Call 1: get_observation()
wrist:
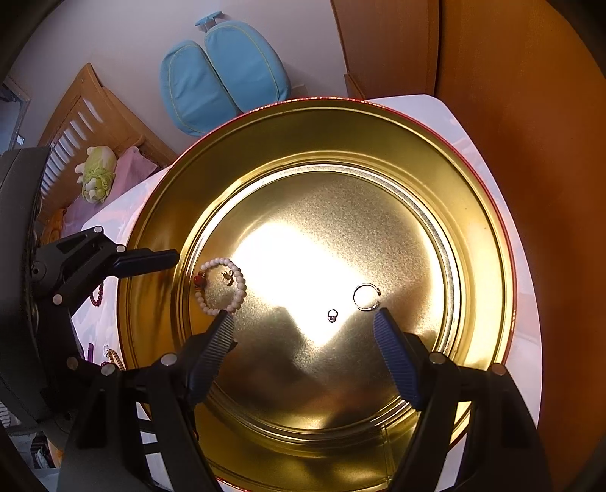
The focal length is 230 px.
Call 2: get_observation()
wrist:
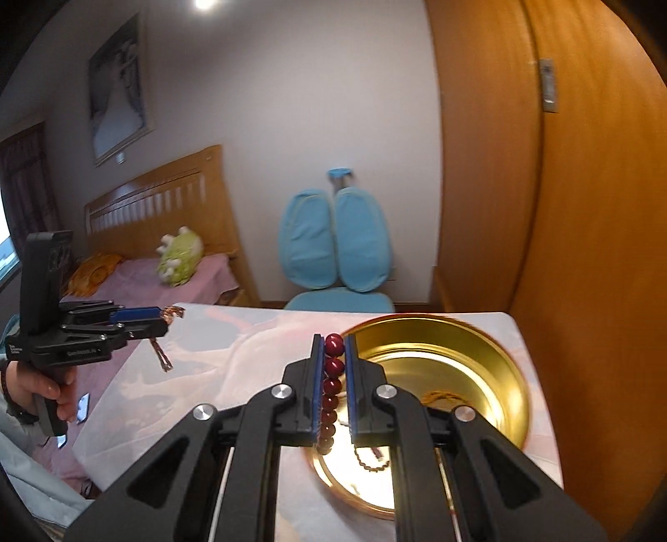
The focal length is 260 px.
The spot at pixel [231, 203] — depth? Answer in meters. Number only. 1.296
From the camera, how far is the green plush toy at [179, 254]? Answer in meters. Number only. 1.054
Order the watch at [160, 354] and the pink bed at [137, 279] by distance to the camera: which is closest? watch
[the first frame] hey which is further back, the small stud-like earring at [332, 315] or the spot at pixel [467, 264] small stud-like earring at [332, 315]
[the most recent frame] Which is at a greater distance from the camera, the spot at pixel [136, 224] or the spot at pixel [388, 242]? spot at pixel [136, 224]
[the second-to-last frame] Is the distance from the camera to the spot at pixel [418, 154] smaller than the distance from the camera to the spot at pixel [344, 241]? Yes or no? Yes.
